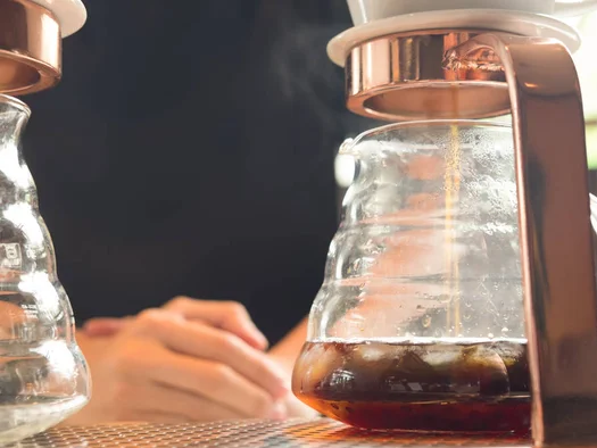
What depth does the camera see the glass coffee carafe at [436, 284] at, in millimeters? About 483 millimeters from the camera.
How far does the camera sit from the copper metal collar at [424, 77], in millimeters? Roughly 477 millimeters from the viewpoint.
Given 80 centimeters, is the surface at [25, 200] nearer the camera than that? Yep.
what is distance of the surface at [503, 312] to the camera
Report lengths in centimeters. That's 48.1 centimeters.
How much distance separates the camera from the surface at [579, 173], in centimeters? It's about 43.5 centimeters away.
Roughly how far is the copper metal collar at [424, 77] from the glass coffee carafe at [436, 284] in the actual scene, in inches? My estimate is 3.2 inches.
